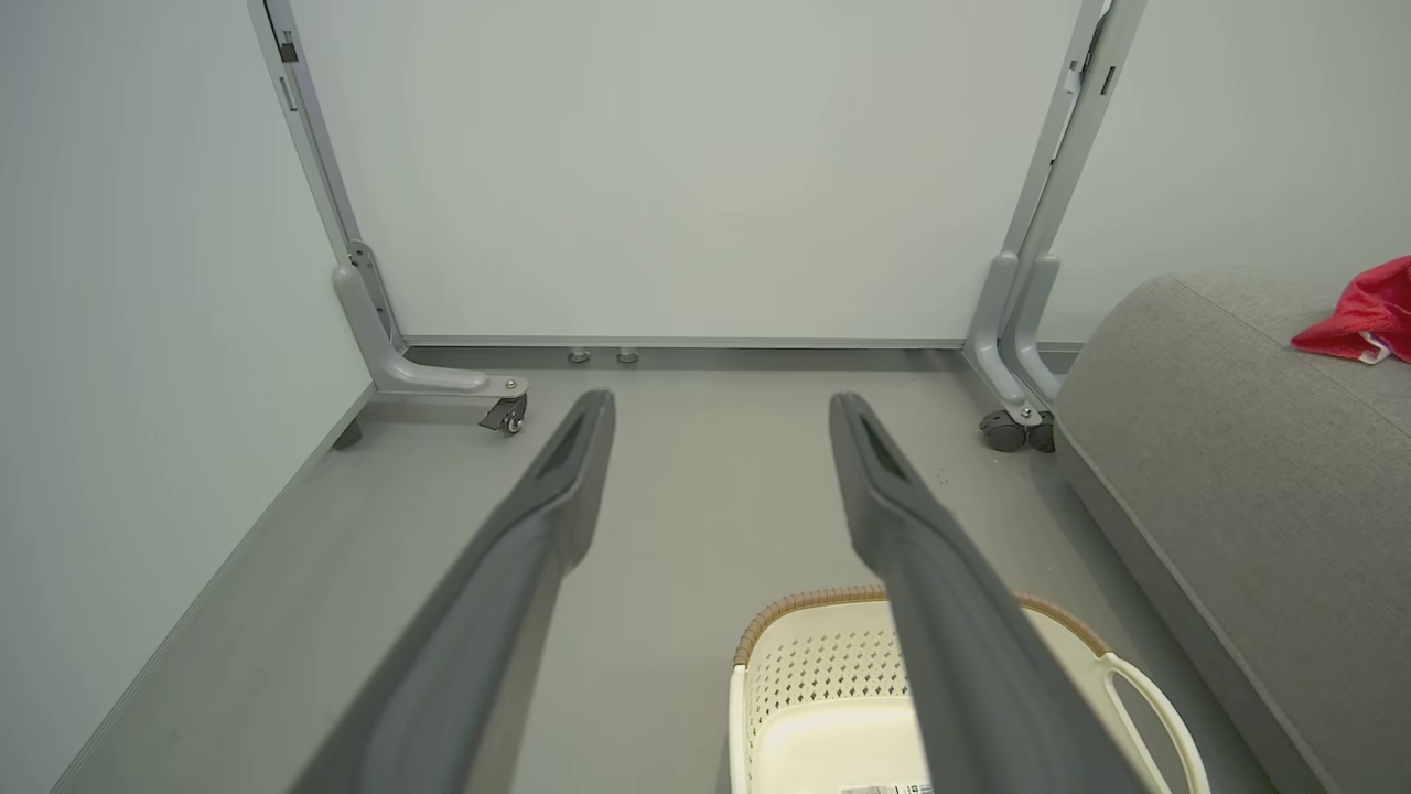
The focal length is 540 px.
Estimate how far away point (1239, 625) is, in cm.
42.8
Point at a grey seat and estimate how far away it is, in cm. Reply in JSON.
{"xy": [1237, 437], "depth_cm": 44.5}
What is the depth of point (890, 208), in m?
0.77
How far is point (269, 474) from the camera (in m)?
0.56
